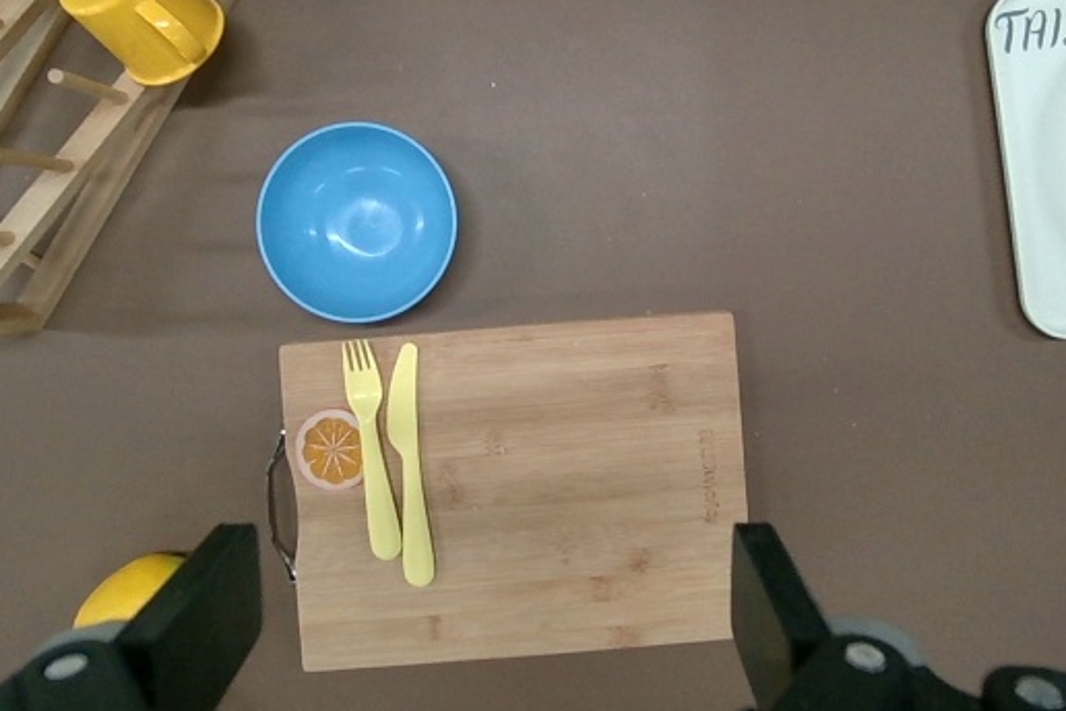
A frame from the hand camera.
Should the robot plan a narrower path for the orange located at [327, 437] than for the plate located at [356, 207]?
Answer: yes
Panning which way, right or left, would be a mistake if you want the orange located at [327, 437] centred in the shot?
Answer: right
